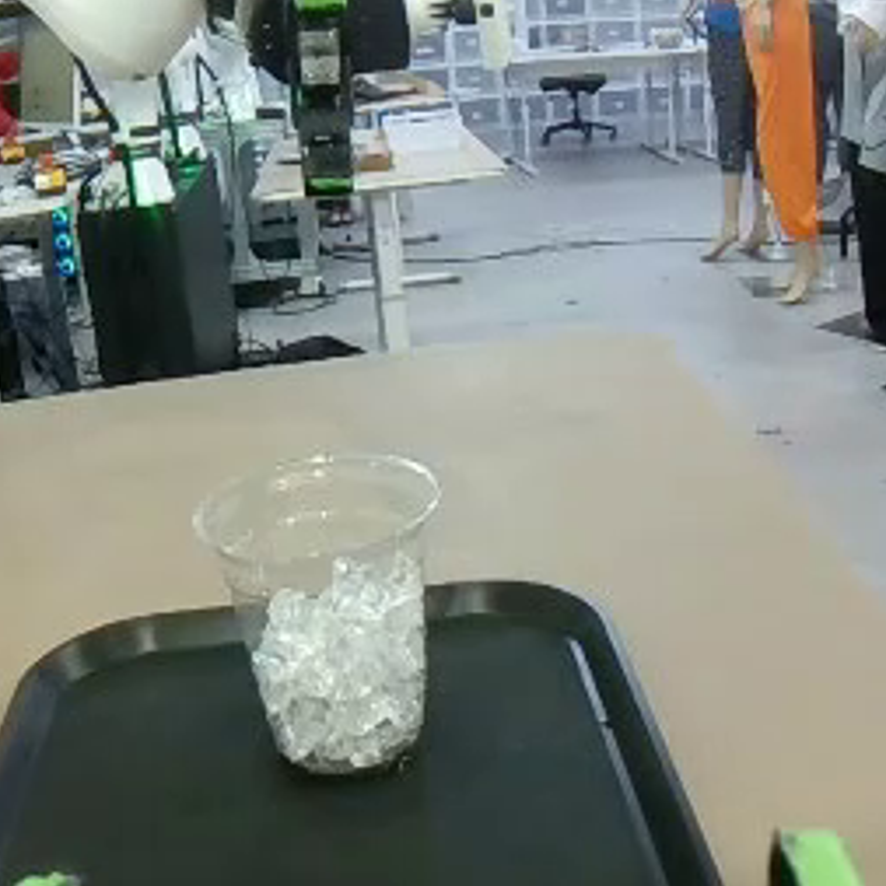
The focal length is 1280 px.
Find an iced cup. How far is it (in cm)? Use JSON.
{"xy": [351, 604], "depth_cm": 42.7}
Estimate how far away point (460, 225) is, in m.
5.438
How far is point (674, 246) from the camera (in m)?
4.841
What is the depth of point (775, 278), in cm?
426.9
